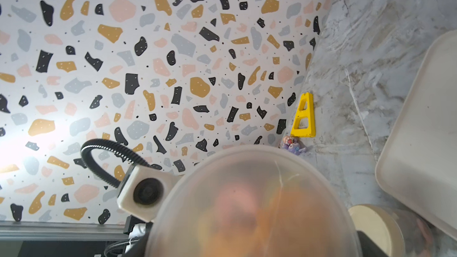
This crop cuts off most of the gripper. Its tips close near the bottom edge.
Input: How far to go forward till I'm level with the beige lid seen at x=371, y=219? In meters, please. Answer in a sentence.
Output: The axial distance from the jaws to the beige lid seen at x=371, y=219 is 0.141 m.
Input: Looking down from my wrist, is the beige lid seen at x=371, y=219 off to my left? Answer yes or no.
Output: no
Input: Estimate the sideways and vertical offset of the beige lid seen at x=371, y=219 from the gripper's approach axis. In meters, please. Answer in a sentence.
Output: To center the beige lid seen at x=371, y=219 on the tool axis, the gripper moves 0.157 m right and 0.150 m down.
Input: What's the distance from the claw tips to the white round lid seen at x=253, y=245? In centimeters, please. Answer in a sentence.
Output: The gap from the gripper tips to the white round lid seen at x=253, y=245 is around 0.8 cm.
